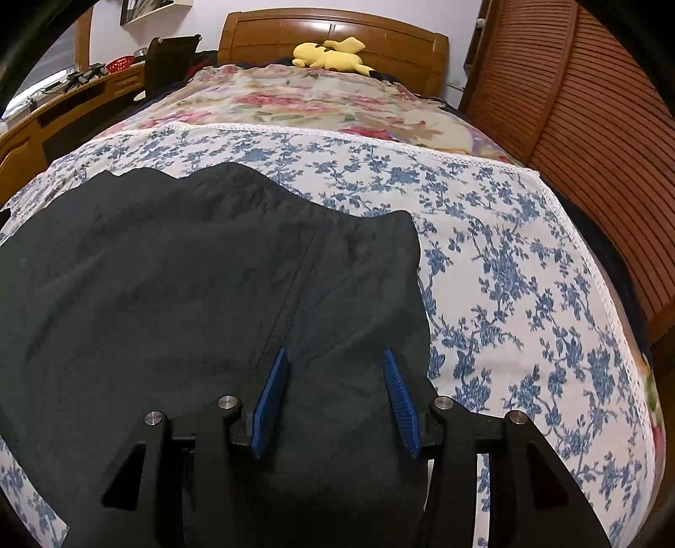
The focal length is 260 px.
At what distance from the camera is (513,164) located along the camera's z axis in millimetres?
443

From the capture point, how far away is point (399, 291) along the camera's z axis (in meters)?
0.19

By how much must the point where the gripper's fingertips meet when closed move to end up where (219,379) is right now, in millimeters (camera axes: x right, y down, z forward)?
(-72, 20, 10)

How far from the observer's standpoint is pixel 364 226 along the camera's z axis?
25.0 cm

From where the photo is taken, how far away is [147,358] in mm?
138

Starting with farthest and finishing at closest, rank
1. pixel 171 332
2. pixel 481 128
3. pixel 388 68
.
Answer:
pixel 388 68 → pixel 481 128 → pixel 171 332

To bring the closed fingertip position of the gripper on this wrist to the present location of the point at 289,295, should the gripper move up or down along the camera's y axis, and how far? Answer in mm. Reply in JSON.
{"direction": "up", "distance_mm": 29}

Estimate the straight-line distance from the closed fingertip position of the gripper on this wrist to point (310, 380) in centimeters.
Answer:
2.8

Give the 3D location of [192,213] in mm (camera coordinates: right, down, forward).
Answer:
(-144, -72, 225)

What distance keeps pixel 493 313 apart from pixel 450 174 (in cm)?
30.2

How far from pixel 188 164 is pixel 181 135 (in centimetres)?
18.5

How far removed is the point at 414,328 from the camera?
177mm

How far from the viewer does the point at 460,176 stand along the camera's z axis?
16.44 inches

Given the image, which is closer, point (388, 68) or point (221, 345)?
point (221, 345)

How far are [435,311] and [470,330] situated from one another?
0.128ft

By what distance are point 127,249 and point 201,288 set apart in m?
0.10

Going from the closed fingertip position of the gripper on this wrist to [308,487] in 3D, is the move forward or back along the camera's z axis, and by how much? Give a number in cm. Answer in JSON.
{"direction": "back", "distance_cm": 3.3}

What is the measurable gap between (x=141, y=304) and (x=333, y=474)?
178 millimetres

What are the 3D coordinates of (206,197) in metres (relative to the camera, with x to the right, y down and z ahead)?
(-0.136, -0.091, 0.237)

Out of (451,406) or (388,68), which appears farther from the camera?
(388,68)

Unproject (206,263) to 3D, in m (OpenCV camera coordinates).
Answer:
(-0.106, -0.018, 0.193)

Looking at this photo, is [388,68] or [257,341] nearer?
[257,341]

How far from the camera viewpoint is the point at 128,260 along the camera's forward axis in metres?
0.18

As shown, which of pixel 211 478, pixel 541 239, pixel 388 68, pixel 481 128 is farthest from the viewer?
pixel 388 68

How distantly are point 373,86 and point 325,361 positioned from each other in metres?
1.38

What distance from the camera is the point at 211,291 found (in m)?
0.18

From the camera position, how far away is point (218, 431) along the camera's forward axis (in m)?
0.06
